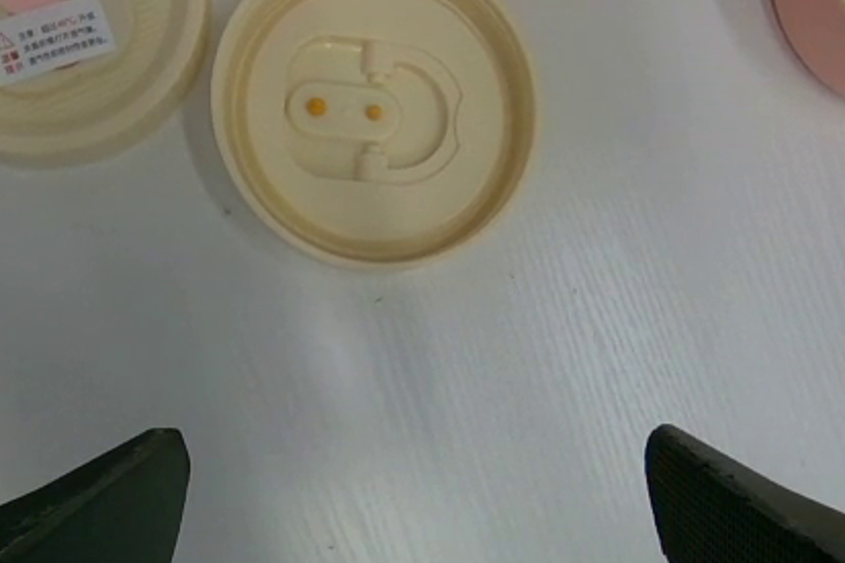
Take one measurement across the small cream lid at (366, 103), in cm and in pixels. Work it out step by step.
Actual size ~ 11.5 cm
Endpoints: (213, 103), (535, 103)
Size in pixels = 535 - 213 = 322 px
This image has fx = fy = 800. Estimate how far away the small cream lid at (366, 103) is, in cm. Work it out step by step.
Depth = focal length * actual size / size in pixels = 800 * 11.5 / 322 = 28.6 cm
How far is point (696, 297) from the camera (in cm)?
31.8
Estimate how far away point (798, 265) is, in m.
0.326
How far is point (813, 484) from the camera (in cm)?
32.8
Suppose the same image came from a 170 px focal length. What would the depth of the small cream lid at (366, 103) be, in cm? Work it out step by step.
Depth = focal length * actual size / size in pixels = 170 * 11.5 / 322 = 6.1 cm
